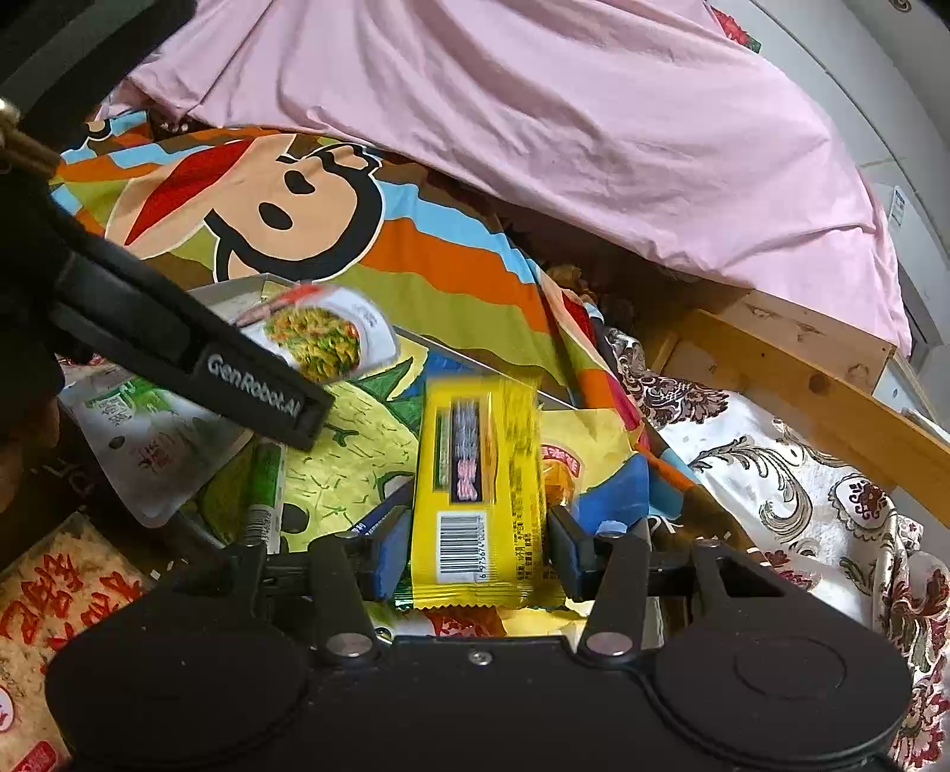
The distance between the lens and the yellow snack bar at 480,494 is 0.14 m.
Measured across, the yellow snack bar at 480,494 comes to 0.04 m.
